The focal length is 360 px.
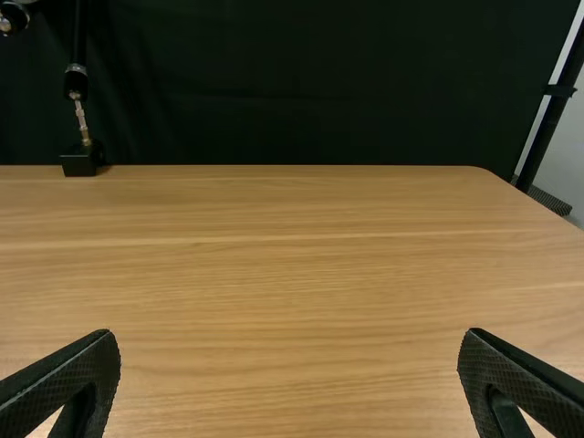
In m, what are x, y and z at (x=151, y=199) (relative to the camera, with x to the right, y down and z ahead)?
(-0.187, -0.029, 0.490)

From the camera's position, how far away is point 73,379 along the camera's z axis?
0.077 m

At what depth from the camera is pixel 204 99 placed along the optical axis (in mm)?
662

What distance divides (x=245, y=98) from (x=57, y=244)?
1.374ft

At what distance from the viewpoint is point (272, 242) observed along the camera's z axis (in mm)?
415

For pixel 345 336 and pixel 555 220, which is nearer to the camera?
pixel 345 336

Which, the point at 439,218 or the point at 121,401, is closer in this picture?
the point at 121,401

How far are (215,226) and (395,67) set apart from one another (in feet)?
1.567

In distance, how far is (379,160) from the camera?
763 millimetres

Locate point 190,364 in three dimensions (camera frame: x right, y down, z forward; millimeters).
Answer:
(-73, 109, 268)

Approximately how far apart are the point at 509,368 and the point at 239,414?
8.14 inches

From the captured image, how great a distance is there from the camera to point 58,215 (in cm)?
44.2

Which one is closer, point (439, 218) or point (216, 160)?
point (439, 218)

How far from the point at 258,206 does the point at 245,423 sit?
0.299 m

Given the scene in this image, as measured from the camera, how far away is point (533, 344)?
30.1cm

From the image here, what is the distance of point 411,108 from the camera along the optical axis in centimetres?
71.1

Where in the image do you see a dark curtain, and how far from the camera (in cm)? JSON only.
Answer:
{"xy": [292, 82], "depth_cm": 66.3}

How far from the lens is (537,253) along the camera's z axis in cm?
42.4
